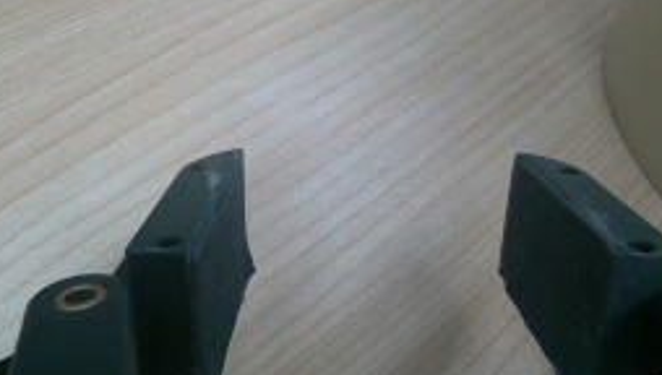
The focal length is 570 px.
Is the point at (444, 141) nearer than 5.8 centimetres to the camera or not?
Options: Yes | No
No
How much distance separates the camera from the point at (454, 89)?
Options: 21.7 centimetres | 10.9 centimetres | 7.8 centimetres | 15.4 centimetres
15.4 centimetres
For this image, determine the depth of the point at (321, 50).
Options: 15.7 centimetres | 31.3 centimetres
15.7 centimetres
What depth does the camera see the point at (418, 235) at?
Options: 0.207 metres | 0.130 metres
0.130 metres
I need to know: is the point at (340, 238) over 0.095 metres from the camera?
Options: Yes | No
Yes
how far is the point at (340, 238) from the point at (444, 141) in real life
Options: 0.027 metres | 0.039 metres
0.039 metres
